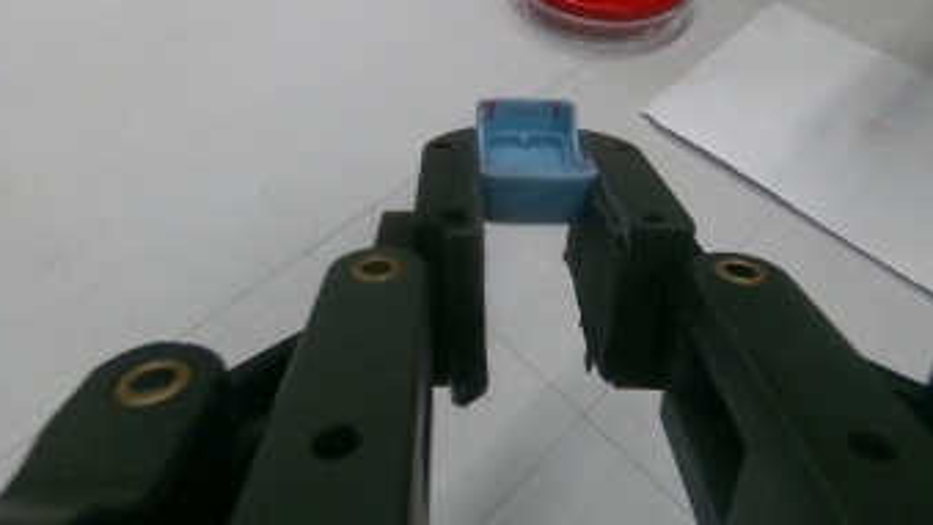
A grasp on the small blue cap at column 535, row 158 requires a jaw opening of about 2.0 cm.
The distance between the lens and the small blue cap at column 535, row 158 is 11.0 cm.
